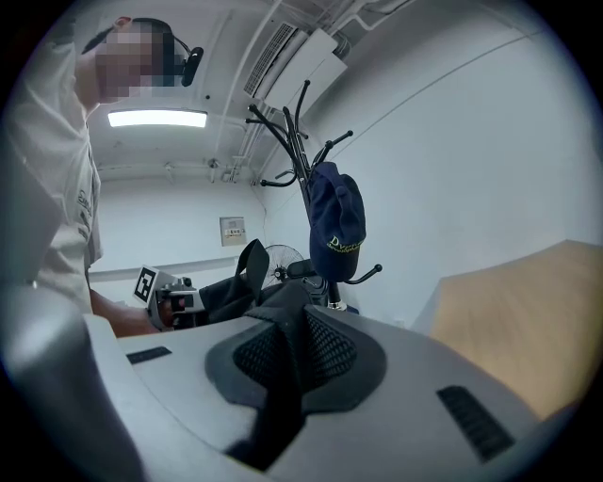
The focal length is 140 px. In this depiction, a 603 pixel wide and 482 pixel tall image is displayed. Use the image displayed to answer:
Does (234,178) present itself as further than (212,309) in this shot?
Yes

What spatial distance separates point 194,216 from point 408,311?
3.101 metres

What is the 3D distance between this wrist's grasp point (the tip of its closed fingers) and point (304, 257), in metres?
1.868

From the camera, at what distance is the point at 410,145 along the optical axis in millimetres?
827

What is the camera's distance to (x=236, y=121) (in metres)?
1.597

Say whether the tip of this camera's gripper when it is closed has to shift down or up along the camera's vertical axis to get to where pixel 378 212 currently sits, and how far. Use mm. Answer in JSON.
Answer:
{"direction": "up", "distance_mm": 268}

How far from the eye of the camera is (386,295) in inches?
42.30

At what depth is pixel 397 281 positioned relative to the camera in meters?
1.005

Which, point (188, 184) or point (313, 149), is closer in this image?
point (313, 149)

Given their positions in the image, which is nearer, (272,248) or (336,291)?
(336,291)

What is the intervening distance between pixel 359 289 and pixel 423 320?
0.634 m

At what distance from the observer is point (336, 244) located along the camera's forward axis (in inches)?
10.85

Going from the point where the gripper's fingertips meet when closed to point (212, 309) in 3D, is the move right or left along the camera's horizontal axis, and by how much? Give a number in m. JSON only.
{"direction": "left", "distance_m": 0.124}

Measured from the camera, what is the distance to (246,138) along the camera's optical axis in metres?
1.862

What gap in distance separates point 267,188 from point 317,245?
2.772 m

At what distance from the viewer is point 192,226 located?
2.029 m

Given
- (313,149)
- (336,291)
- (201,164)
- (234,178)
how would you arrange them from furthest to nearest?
(234,178) → (201,164) → (313,149) → (336,291)

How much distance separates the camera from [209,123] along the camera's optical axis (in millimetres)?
1480

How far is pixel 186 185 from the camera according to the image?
2.084 metres

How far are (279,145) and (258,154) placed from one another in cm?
45.0

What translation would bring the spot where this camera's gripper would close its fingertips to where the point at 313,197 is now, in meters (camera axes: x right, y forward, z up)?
(0.032, 0.216, 0.147)

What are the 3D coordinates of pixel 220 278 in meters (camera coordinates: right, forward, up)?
(-1.366, 2.138, -0.681)

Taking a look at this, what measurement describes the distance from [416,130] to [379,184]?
543mm

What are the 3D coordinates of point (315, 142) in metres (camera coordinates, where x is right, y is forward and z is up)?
(0.159, 1.617, 1.215)

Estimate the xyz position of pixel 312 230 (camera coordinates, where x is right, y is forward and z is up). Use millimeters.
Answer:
(23, 334, 17)

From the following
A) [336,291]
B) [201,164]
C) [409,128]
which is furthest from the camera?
[201,164]

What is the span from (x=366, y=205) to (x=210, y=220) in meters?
2.431
